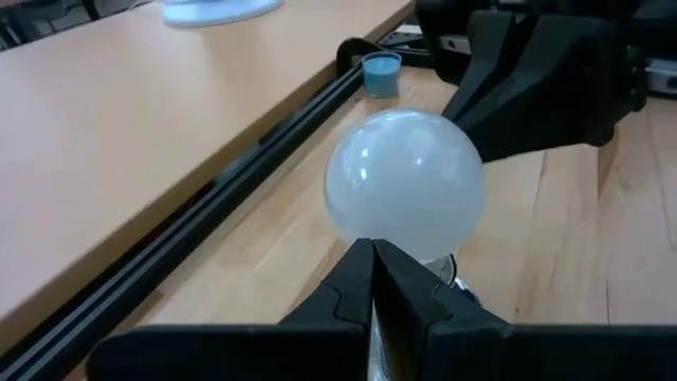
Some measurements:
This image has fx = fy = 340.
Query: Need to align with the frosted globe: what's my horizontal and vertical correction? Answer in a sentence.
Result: To point right at the frosted globe, I need to shift 1.2 cm to the right and 1.9 cm up.
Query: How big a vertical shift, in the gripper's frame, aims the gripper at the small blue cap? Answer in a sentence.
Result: Aligning the fingers with the small blue cap, as seen in the wrist camera, takes a vertical move of 5.2 cm up.
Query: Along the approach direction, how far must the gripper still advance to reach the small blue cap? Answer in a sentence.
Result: Along the gripper's pointing direction, the small blue cap lies ahead of the fingertips by 36.7 cm.
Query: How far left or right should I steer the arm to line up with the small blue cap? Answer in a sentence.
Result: The TCP must translate sideways to align with the small blue cap, by 3.9 cm to the right.
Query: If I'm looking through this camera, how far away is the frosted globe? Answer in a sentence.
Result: The camera is separated from the frosted globe by 11.4 cm.
